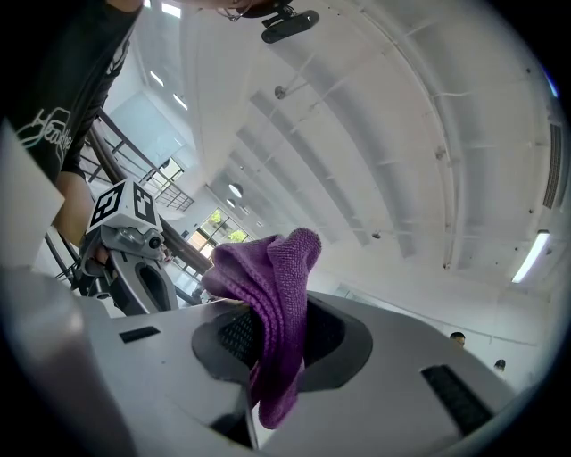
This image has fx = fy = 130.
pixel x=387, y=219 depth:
2859 mm
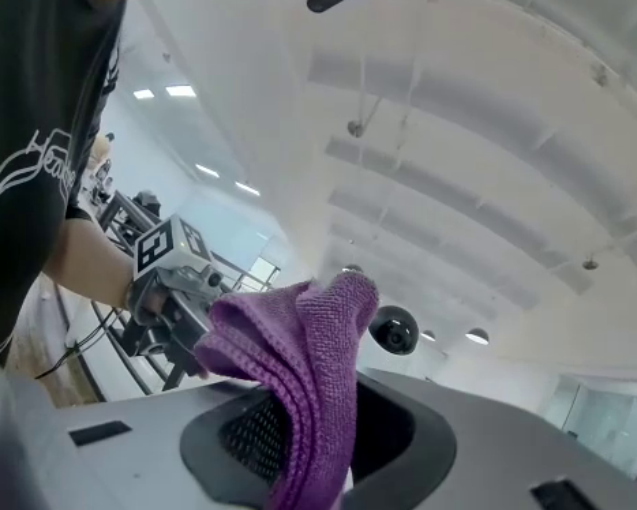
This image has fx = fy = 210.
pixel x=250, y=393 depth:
76 mm
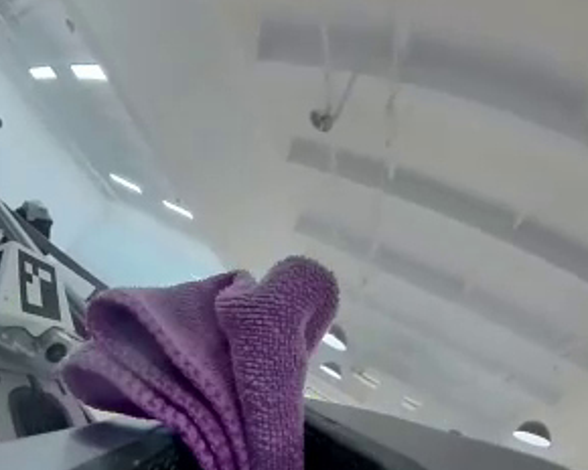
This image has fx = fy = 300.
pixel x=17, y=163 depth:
4828 mm
